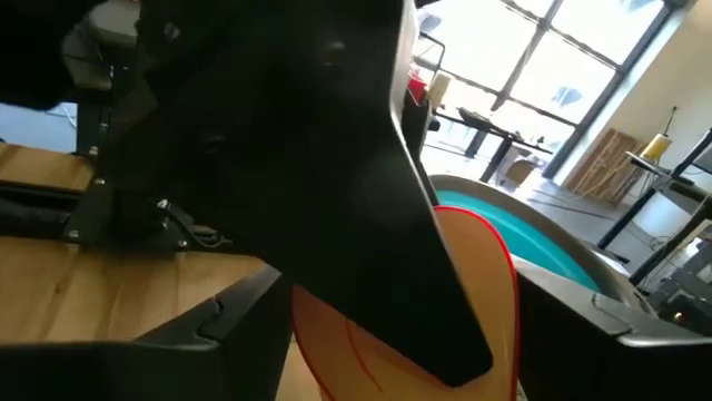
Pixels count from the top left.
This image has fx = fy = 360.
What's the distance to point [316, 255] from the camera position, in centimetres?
About 7.1 centimetres from the camera.
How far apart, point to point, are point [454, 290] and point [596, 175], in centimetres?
Straight line: 583.6 centimetres.
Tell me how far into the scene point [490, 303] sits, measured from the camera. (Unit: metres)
That's 0.082 metres.
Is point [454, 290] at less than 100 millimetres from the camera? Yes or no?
yes
